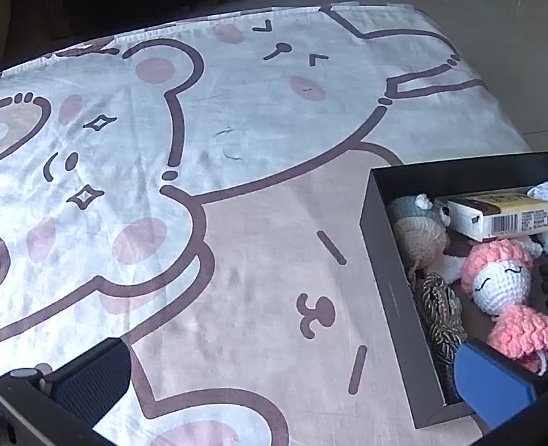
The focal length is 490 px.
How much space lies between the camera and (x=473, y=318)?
33.3 centimetres

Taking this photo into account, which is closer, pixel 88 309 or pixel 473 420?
pixel 473 420

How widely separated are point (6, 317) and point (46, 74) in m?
0.32

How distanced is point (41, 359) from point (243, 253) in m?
0.18

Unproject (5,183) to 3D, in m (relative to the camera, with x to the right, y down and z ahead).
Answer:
(-0.278, -0.041, 0.452)

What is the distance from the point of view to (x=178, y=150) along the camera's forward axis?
461 mm

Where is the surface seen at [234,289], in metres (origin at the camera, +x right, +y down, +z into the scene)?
(-0.031, 0.051, 0.374)

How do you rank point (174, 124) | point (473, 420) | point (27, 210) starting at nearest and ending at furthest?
point (473, 420)
point (27, 210)
point (174, 124)

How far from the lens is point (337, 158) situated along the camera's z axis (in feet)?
1.47

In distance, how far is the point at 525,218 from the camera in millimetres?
343

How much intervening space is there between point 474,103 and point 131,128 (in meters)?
0.36

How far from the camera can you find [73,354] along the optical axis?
34.7cm

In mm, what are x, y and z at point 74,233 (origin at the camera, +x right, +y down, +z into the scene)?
(-176, 9, 409)

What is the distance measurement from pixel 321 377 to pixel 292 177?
18.2 centimetres

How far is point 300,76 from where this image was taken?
1.708 feet

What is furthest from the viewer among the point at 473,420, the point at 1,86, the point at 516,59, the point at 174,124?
the point at 516,59

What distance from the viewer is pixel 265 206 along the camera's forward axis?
0.42 metres

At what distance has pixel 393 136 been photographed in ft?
1.51

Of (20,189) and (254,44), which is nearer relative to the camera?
(20,189)

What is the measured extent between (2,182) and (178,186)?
0.20m

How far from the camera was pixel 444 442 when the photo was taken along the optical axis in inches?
11.80

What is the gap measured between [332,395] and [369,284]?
0.301ft

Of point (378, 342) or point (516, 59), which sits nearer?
point (378, 342)
